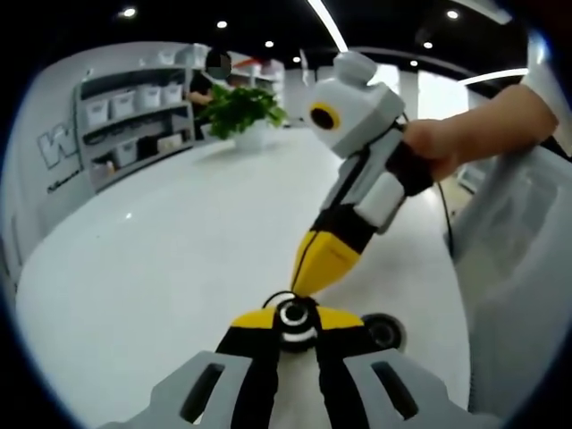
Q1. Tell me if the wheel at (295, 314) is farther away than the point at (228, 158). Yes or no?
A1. no

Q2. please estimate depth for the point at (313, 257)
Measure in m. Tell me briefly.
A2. Close to 0.110 m.

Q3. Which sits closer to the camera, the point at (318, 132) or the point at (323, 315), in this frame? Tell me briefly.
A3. The point at (323, 315) is closest.

